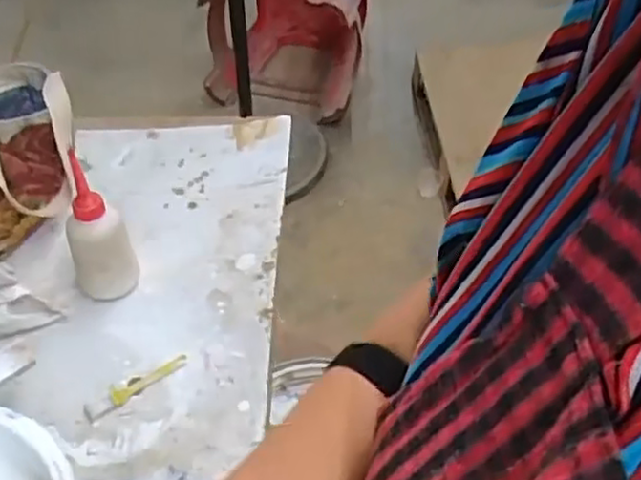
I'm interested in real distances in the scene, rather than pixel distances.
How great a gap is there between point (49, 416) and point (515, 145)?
0.525 m

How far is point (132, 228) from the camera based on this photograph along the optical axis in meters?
0.810

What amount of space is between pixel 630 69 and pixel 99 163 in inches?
31.07

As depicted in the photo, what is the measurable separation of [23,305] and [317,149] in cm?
118.3

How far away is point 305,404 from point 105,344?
383mm

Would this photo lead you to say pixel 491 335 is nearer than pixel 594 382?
No

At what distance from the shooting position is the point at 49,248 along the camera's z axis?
2.499 ft

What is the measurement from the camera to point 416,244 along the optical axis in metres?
1.778

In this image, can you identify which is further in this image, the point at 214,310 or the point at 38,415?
the point at 214,310

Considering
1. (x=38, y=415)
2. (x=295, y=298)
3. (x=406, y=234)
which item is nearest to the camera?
(x=38, y=415)

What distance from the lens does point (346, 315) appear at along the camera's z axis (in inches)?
64.22

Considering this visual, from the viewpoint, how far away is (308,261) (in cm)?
168.6

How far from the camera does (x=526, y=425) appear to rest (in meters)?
0.212

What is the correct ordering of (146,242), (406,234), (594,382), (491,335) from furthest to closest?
1. (406,234)
2. (146,242)
3. (491,335)
4. (594,382)

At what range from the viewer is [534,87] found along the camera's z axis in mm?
254

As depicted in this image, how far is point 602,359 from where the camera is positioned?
0.631 feet

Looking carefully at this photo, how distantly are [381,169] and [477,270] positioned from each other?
1709 millimetres

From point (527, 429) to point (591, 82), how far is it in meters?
0.110

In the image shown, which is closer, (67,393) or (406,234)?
(67,393)

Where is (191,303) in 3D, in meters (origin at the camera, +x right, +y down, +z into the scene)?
(-0.133, 0.066, 0.724)

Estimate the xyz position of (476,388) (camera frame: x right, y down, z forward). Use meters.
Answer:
(0.052, 0.050, 0.236)

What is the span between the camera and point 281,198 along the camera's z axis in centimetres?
81.1

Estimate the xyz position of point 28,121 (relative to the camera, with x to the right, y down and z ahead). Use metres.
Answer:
(-0.300, -0.122, 0.717)
